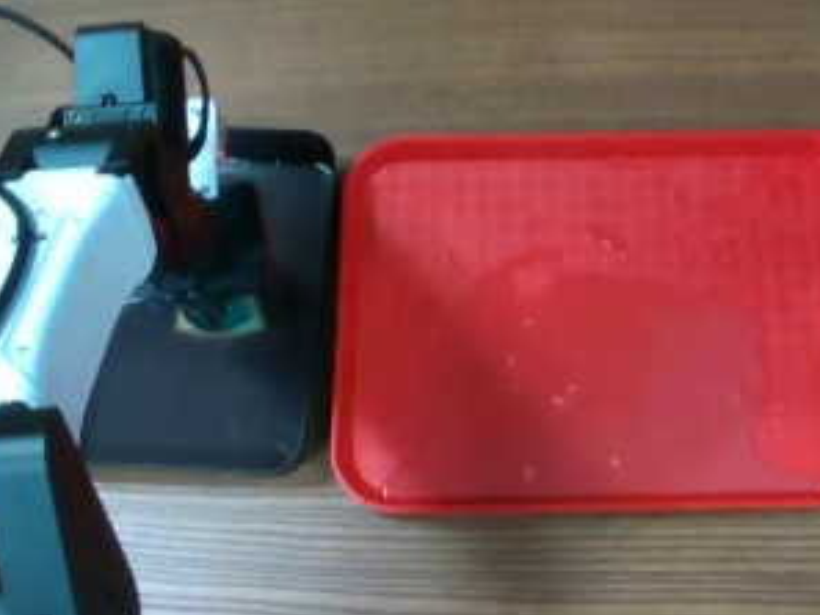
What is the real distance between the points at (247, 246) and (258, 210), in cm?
2.4
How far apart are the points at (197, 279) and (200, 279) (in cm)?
0.3
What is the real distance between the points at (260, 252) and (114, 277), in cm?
22.0
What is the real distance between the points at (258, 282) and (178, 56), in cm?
14.8
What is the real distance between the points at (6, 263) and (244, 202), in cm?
27.0
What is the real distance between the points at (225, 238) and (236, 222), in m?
0.020
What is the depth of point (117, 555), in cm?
50.3
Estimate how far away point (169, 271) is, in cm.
75.2
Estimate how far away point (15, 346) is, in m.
0.498
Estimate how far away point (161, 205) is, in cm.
64.0
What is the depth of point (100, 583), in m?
0.483
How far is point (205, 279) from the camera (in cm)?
79.1
